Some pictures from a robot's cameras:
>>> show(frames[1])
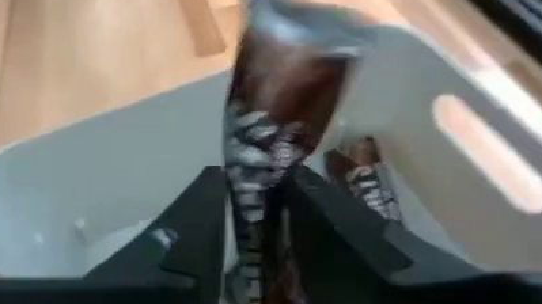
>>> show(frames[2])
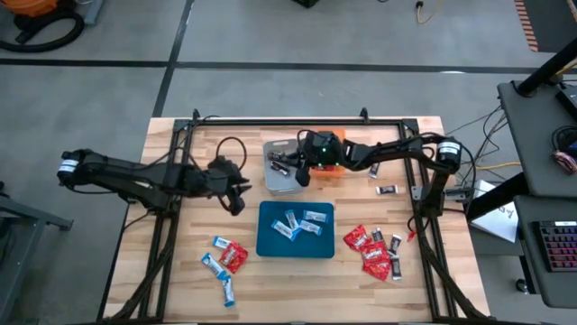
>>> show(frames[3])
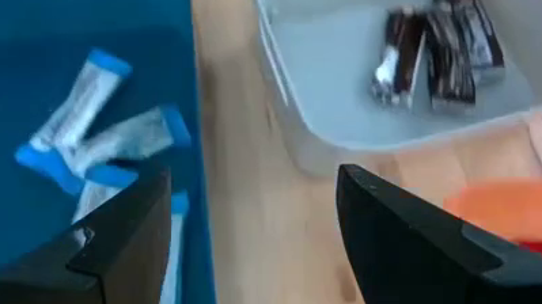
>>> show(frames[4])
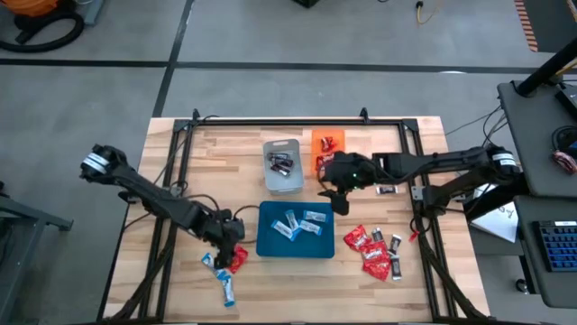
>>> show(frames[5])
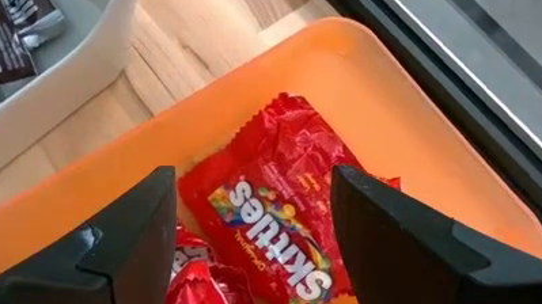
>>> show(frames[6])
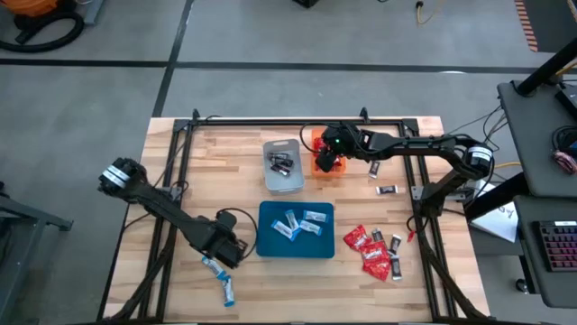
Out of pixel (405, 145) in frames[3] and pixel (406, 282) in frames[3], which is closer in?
Pixel (406, 282) in frames[3]
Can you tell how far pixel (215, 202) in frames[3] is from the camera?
Roughly 284 millimeters
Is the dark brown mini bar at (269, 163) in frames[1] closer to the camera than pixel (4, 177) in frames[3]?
Yes
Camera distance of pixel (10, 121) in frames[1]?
Roughly 273 millimeters
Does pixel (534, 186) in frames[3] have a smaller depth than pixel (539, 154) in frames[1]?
No
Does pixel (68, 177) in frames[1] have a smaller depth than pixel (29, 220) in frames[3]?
Yes
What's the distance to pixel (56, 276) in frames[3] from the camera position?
Roughly 56 millimeters
